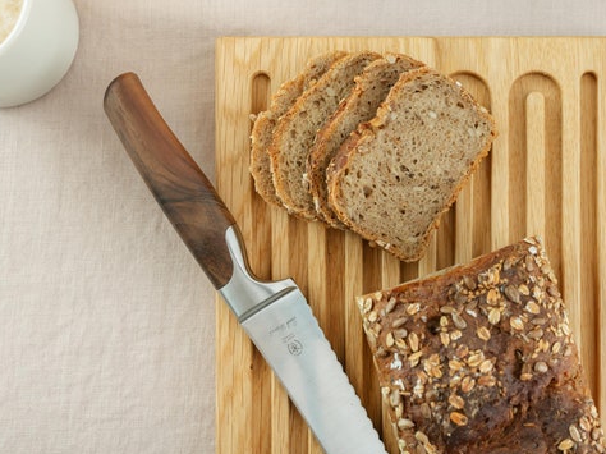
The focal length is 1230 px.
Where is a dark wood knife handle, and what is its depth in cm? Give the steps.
Location: (171, 175)
Endpoints: (115, 78), (230, 275)
Size in pixels = √((230 − 115)² + (275 − 78)²) = 228 px
Physical size ≈ 12.8 cm
Distance from the camera = focal length × physical size ÷ size in pixels = 1230 × 12.8 ÷ 228 = 69.1 cm
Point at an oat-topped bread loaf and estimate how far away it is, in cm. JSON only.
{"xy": [490, 388], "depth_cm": 66.3}
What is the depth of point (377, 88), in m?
0.704
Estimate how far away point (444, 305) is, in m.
0.674
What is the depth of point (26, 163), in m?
0.748
